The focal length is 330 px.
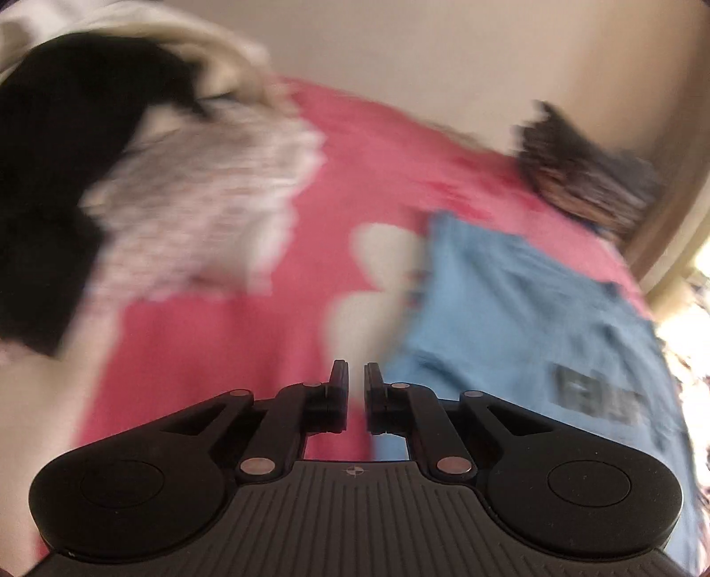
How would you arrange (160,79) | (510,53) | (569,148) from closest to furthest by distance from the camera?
1. (160,79)
2. (569,148)
3. (510,53)

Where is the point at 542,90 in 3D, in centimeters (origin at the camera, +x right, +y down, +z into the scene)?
(82.5, -89.2, 109.9)

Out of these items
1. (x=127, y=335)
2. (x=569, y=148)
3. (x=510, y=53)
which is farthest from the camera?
(x=510, y=53)

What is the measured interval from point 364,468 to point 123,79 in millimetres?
174

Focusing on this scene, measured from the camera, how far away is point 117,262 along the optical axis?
0.133m

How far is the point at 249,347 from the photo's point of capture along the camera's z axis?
19.3 centimetres

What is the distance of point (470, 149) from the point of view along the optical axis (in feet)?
1.982

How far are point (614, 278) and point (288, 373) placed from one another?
0.572 metres

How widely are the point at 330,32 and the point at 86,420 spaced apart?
1467mm

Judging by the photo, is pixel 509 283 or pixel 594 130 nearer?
pixel 509 283

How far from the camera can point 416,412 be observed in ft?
0.273

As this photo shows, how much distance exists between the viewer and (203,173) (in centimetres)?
16.2

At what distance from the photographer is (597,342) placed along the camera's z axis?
0.309 m

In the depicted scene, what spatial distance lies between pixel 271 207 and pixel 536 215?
0.462 m

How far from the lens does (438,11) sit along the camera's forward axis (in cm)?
94.4

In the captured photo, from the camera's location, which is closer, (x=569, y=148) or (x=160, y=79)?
(x=160, y=79)

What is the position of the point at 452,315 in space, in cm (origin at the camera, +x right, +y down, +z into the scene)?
(7.9, 1.9, 26.4)

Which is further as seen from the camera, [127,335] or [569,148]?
[569,148]

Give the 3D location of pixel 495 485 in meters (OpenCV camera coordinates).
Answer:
(0.028, 0.038, 0.054)

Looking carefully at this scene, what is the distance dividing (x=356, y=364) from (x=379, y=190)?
0.225 metres

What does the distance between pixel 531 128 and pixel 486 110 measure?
81.5cm

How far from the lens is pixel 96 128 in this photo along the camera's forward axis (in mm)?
97

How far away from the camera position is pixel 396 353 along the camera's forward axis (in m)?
0.224
